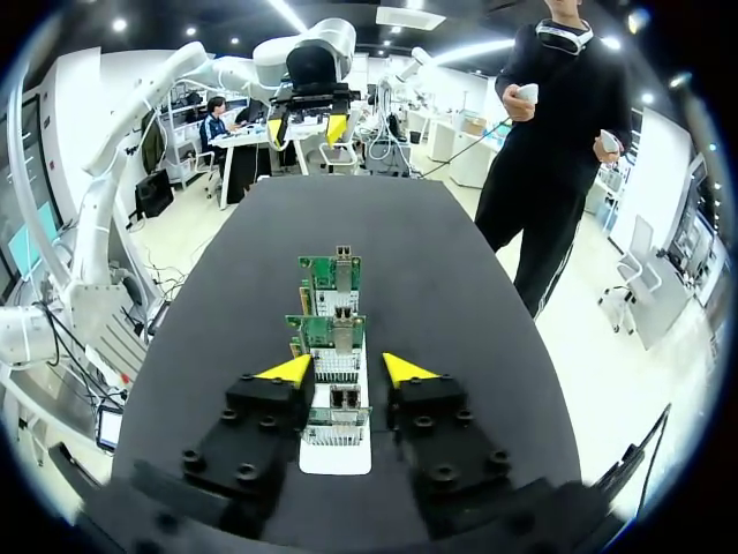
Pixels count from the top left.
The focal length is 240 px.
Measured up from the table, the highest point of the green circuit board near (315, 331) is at 15.7 centimetres.
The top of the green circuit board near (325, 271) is 15.8 centimetres above the table.
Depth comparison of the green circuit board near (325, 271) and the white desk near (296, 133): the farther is the white desk.
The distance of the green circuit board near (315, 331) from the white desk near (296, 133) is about 215.7 centimetres.
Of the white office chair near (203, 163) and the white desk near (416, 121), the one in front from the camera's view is the white office chair.
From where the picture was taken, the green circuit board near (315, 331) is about 20.0 centimetres away.
